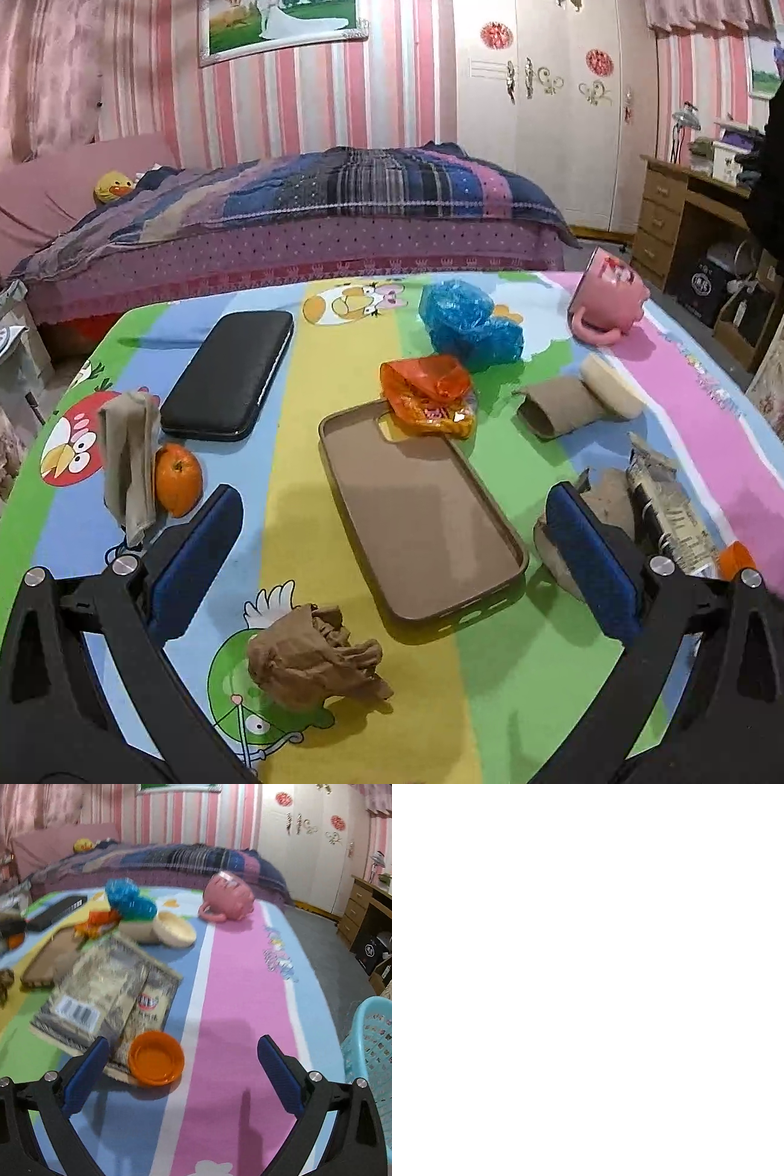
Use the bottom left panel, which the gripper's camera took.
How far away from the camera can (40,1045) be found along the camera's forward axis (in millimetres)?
124

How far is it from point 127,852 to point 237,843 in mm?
1952

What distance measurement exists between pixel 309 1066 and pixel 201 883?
1.042 meters

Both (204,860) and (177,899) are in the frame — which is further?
(204,860)

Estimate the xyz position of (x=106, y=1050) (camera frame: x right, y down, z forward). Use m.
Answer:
(-0.052, 0.042, 0.098)

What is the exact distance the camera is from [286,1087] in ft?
0.236

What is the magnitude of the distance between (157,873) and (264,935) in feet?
3.083

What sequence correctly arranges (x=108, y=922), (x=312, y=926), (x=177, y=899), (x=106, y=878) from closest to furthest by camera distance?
(x=108, y=922), (x=177, y=899), (x=106, y=878), (x=312, y=926)

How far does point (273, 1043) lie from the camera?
97 millimetres

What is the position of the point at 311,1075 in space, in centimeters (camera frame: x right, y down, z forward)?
(5.3, 4.3, 6.7)

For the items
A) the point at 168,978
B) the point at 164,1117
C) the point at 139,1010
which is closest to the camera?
the point at 164,1117

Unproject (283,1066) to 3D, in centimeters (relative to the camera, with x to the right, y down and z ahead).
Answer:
(4.3, 4.1, 7.9)

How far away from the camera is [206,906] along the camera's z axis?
1.058 ft

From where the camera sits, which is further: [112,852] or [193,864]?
[112,852]

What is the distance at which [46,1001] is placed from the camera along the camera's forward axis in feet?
0.350

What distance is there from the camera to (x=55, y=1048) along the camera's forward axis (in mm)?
127

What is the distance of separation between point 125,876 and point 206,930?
1023 mm

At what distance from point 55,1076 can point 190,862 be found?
112.2 centimetres

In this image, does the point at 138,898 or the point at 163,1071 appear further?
the point at 138,898

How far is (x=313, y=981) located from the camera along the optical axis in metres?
0.224

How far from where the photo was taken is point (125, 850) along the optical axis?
4.163 ft

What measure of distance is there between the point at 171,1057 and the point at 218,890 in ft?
0.884

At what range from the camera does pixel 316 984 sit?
220 millimetres
